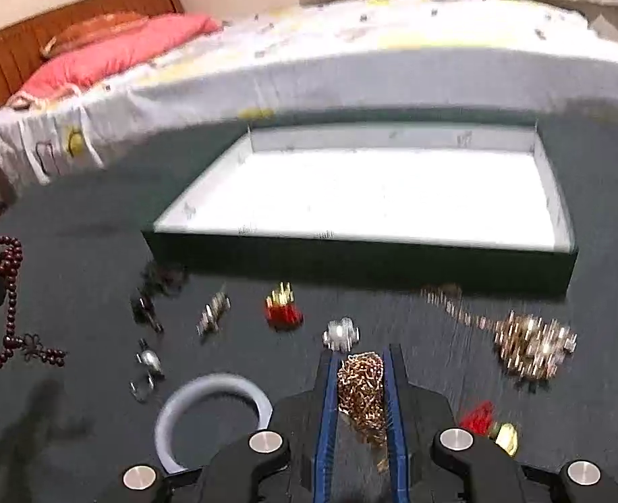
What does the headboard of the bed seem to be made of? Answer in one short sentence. It seems to be made of brown wood.
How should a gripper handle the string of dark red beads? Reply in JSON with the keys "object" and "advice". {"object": "string of dark red beads", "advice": "Grip it gently, lift it slowly and avoid pulling hard, so the strand doesn't snag or break."}
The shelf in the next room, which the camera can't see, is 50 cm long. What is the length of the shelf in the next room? 50 cm
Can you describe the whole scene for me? Small pieces of jewellery and ornaments are spread out on a dark surface in front of a shallow, empty box with a white inside. A gripper with blue-lined jaws is at the bottom, around a bundle of fine gold-coloured chain. Behind the box is a bed with a patterned white sheet and a pink pillow.
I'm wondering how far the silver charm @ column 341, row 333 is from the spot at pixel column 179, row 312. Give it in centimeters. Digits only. 12.6
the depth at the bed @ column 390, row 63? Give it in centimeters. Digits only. 58.7
